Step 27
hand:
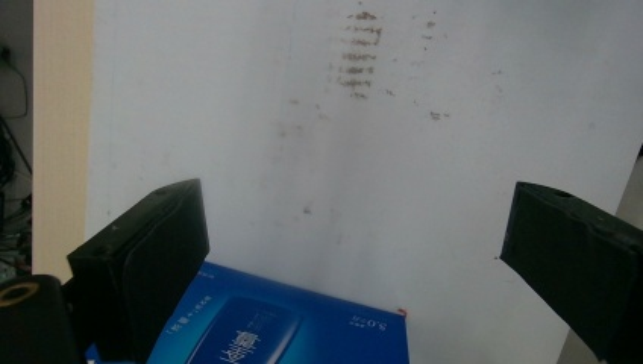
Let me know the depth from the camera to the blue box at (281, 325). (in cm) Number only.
26.5
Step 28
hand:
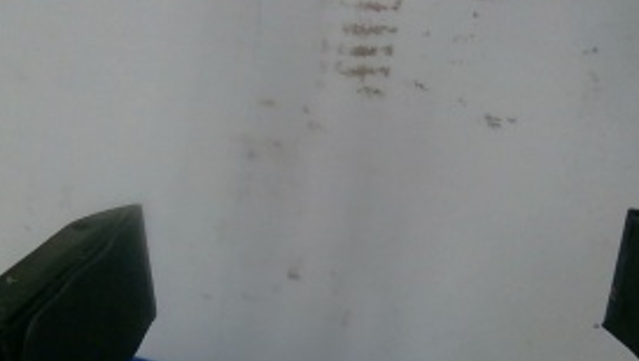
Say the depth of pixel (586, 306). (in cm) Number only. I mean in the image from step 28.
27.2
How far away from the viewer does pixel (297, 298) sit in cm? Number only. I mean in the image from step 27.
30.7
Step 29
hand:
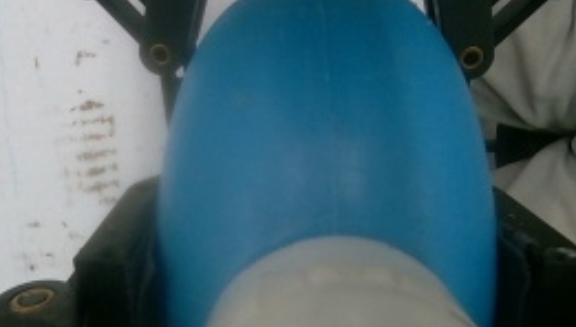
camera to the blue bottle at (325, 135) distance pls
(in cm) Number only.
7.2
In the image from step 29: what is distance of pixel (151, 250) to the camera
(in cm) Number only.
8.0
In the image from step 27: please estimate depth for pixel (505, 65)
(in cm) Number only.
26.5
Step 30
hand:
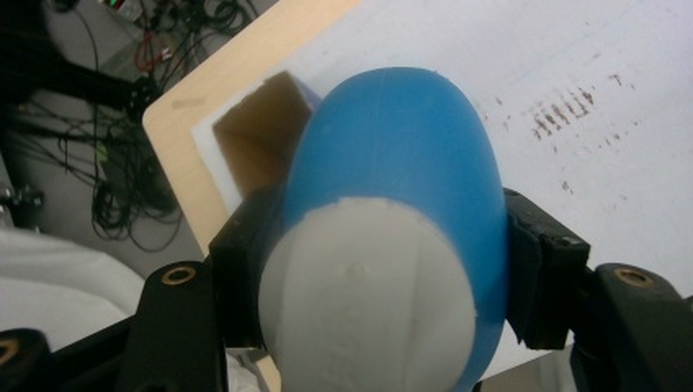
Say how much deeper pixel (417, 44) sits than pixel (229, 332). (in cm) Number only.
37.2
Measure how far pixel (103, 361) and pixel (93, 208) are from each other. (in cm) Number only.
166.1
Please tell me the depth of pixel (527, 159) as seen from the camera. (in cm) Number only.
41.5
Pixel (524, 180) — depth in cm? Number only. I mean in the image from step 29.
46.6
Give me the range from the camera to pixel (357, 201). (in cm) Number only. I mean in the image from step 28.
28.7
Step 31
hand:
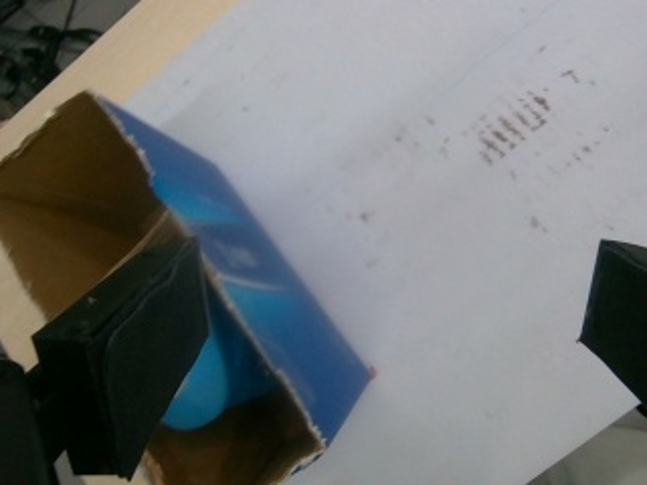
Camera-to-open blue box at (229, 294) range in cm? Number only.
24.0
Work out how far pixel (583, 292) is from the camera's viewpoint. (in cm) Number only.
34.1
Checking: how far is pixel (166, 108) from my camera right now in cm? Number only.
43.4
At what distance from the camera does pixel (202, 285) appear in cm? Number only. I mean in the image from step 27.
29.6
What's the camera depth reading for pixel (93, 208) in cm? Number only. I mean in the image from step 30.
141.6
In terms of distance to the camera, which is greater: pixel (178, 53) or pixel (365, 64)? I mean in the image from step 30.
pixel (178, 53)
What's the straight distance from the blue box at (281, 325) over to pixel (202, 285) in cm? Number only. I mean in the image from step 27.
8.4
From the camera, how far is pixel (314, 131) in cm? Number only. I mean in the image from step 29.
7.2
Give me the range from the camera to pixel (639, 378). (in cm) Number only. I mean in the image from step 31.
7.7
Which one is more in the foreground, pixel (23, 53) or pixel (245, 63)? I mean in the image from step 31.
pixel (245, 63)
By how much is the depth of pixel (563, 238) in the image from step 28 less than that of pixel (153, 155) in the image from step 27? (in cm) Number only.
6.1
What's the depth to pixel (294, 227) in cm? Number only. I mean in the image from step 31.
39.6
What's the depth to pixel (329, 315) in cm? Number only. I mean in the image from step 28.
29.7
